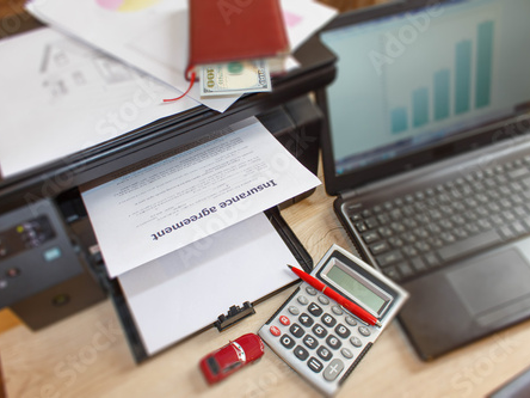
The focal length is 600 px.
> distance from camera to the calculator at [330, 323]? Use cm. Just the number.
61.1
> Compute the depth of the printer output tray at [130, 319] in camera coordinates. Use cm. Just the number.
62.4
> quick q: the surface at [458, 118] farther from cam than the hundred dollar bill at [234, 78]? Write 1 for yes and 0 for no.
1
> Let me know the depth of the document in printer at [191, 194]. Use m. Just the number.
0.625
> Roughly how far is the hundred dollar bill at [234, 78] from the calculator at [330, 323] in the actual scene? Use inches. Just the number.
10.6
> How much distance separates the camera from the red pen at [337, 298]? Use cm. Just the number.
61.7
